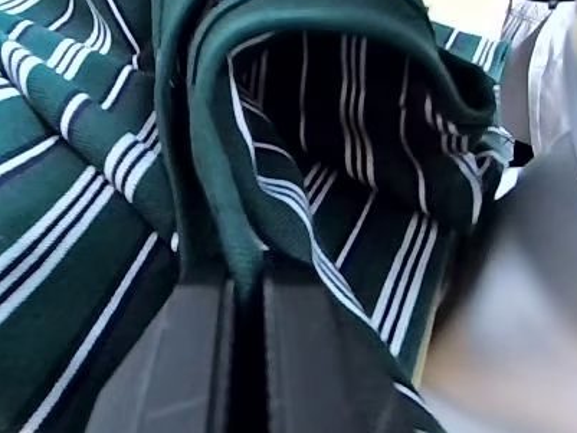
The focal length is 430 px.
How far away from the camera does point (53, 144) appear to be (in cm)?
10.7

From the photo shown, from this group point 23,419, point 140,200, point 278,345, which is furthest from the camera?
point 140,200

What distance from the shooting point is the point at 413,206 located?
147 mm

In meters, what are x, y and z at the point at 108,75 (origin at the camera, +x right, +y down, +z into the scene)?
(-0.059, -0.047, 0.138)

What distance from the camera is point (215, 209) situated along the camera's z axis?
0.084 m

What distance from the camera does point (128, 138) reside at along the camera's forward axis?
0.110 metres

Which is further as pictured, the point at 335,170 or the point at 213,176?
the point at 335,170

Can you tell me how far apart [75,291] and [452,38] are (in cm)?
23.5

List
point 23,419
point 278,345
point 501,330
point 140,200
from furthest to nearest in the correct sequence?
point 501,330 > point 140,200 > point 23,419 > point 278,345

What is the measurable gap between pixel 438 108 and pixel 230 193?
0.074 metres

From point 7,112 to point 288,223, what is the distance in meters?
0.077

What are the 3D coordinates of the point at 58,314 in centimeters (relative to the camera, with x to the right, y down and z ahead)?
(-5.1, 2.2, 9.1)

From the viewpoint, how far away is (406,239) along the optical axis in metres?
0.142

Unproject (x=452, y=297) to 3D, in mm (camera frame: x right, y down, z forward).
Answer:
(51, 25, 144)

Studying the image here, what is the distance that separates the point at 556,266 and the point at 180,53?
0.354 ft

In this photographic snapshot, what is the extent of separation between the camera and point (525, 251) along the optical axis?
0.426ft

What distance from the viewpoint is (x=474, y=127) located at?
0.135m

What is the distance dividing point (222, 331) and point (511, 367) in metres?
0.101

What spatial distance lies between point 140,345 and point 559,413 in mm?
116

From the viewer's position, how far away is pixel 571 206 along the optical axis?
11.9 cm

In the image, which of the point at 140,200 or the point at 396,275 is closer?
the point at 140,200

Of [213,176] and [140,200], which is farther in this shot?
[140,200]

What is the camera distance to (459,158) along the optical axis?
14.2 centimetres
